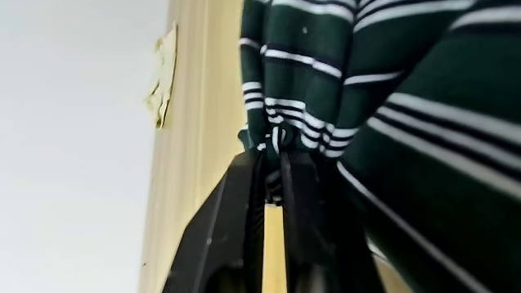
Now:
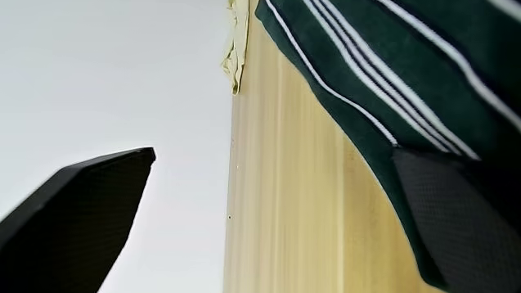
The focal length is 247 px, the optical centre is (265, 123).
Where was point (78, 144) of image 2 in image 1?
out of view
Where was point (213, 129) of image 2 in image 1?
[148, 164]
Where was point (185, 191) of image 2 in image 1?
[110, 235]
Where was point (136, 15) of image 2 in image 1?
[73, 44]
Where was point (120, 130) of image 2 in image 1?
[36, 164]
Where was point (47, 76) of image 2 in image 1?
out of view
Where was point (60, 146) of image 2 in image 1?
out of view
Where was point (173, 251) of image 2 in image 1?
out of view
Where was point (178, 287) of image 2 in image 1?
out of view
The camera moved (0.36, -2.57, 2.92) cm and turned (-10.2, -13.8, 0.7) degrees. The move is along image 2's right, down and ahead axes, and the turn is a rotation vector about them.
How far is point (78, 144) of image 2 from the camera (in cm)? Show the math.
Same point in image 1: out of view, so can't triangulate
Depth ≈ 51.7 cm
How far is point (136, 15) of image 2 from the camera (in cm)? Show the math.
Same point in image 1: (73, 44)
Lens distortion: small
Without the rotation = (73, 44) rotated by (10.2, 13.8, -0.7) degrees = (145, 9)
Disparity in x = 145 − 136 = 9 px, too small to triangulate
Depth ≈ 55.5 cm
